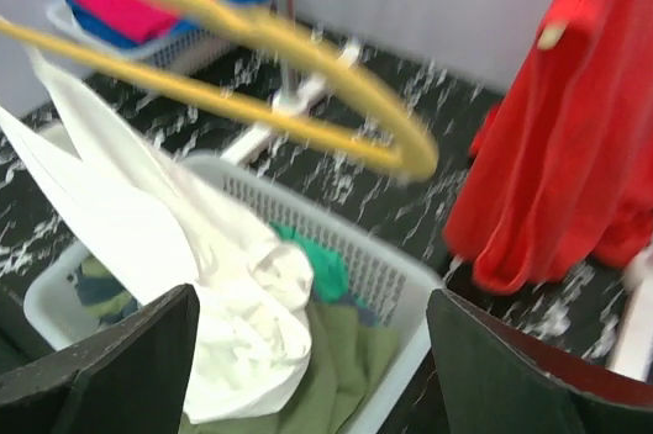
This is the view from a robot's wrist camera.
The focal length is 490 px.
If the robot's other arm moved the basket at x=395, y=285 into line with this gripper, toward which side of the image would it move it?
left

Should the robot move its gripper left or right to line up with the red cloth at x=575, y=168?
right

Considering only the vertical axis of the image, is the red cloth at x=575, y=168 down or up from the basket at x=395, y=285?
up

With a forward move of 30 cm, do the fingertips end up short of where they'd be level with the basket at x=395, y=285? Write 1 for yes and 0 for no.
0

